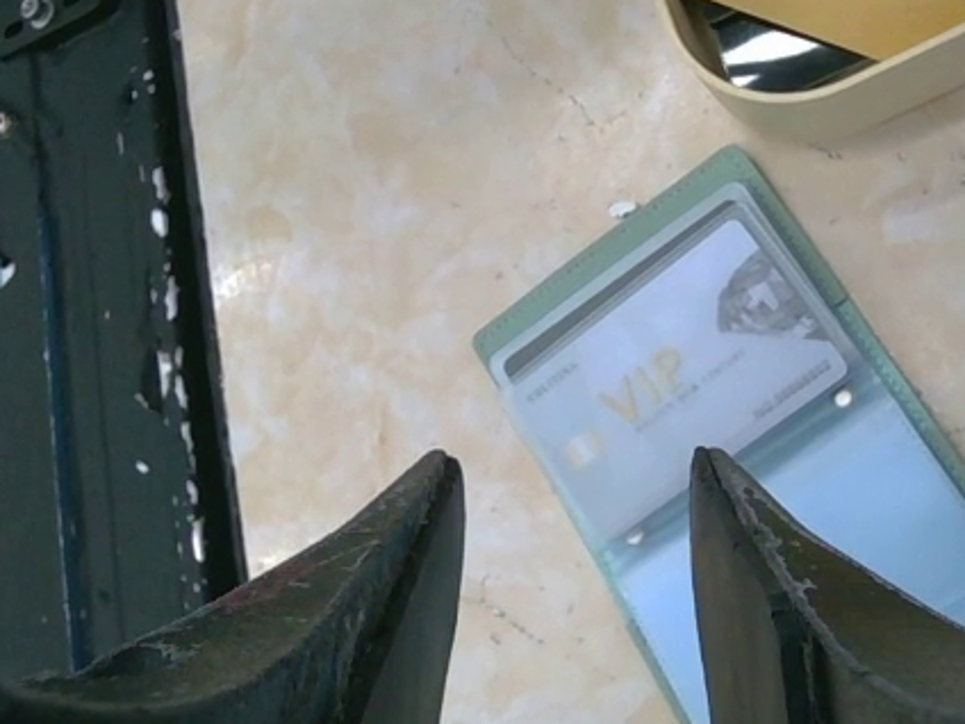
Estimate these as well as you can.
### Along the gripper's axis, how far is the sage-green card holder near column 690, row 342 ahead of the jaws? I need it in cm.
9.8

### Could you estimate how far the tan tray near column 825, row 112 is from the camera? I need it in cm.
25.5

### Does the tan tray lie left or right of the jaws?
right

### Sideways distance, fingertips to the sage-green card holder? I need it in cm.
right 2.9

